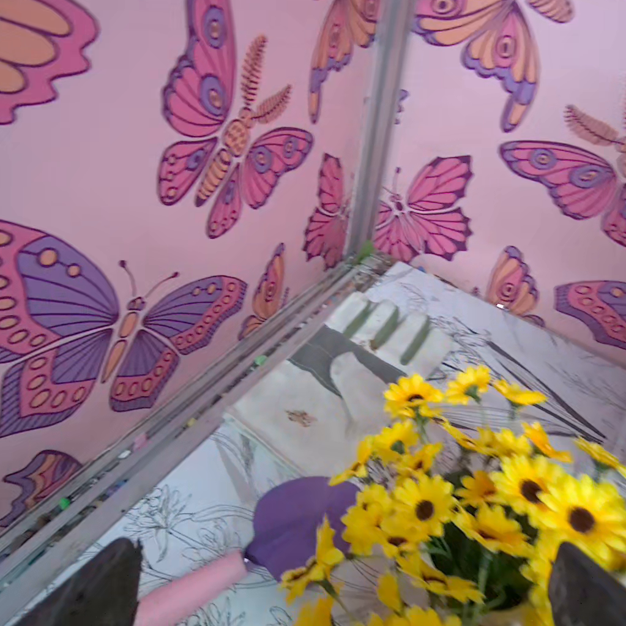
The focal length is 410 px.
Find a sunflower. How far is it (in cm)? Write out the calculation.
Location: (410, 395)
Endpoints: (385, 397), (442, 395)
Apparent span = √((442 − 385)² + (397 − 395)²) = 57 px
True span ≈ 3.9 cm
Distance = focal length × true span / apparent span = 410 × 3.9 / 57 = 28.1 cm
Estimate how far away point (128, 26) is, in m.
0.27
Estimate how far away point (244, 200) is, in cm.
43.4
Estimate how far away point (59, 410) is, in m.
0.34
